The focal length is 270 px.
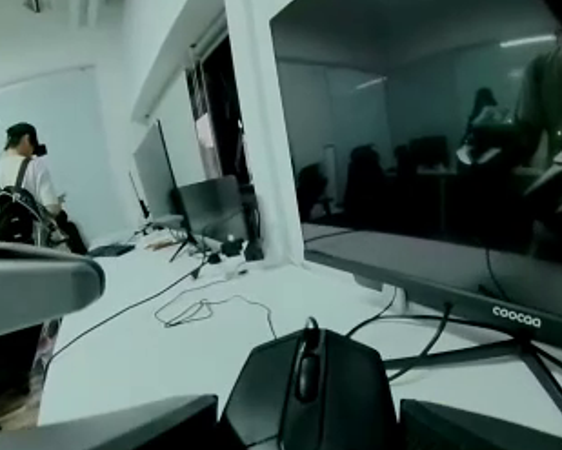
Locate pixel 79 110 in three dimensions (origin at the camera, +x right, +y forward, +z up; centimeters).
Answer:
(-188.8, 224.4, 111.2)

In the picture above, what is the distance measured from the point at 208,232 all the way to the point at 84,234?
6.698 ft

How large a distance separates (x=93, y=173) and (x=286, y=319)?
2.724m

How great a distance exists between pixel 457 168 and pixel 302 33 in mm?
247

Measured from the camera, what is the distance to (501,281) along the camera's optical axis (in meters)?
0.188

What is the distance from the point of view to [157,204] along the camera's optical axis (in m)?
1.201

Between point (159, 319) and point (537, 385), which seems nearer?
point (537, 385)

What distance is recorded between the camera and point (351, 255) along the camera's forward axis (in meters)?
0.344

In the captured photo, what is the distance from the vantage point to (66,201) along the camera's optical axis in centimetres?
228.3

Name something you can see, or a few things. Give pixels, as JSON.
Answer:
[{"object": "person", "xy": [20, 186]}]

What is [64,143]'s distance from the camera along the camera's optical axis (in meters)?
2.218

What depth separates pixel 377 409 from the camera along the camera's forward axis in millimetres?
85

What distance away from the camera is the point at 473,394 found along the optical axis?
216 mm

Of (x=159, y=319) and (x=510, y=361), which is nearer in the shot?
(x=510, y=361)

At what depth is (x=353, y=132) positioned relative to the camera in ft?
0.949

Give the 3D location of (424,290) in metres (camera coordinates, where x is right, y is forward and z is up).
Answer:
(0.152, 0.260, -0.067)

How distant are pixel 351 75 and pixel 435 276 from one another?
224mm

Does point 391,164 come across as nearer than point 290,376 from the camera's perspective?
No
